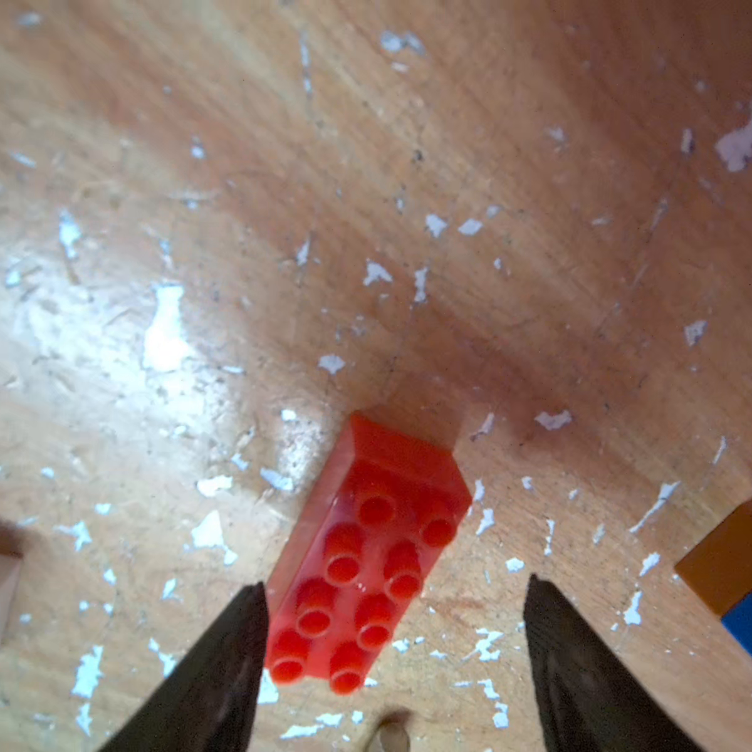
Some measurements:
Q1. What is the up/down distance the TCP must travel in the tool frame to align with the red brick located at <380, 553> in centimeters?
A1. up by 0.7 centimeters

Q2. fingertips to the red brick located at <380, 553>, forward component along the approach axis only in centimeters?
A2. 0.8 centimeters

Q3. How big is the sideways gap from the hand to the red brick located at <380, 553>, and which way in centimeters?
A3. left by 0.5 centimeters

